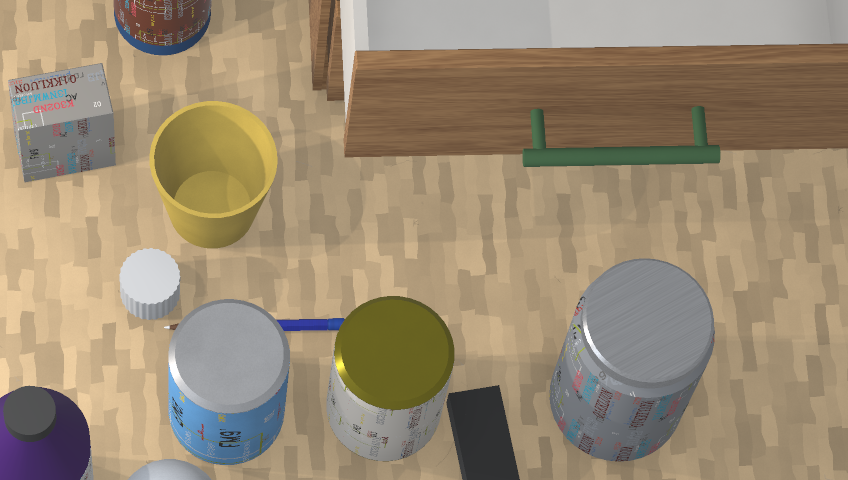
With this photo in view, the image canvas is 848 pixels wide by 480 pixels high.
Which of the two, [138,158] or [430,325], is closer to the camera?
[430,325]

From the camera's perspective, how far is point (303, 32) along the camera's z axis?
2.02 m

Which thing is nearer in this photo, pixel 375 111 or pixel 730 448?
pixel 375 111

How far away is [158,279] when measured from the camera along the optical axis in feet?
6.29

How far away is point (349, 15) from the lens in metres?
1.79

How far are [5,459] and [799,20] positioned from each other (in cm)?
57.0

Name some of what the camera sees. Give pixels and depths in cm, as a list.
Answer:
- jar [632,359]: 179.2 cm

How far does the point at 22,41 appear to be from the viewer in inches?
78.95

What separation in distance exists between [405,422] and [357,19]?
0.845ft

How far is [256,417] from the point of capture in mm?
1827

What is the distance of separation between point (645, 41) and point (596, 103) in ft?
0.37

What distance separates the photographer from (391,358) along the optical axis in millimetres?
1823

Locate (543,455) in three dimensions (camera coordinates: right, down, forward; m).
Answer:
(0.077, 0.139, 1.923)

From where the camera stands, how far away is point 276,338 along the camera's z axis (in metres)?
1.82

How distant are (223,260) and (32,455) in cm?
26.2

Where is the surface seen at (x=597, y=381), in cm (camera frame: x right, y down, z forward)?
(10.5, 8.6, 181.0)

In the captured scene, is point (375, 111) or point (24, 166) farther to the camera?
point (24, 166)

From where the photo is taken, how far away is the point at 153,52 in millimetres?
2006
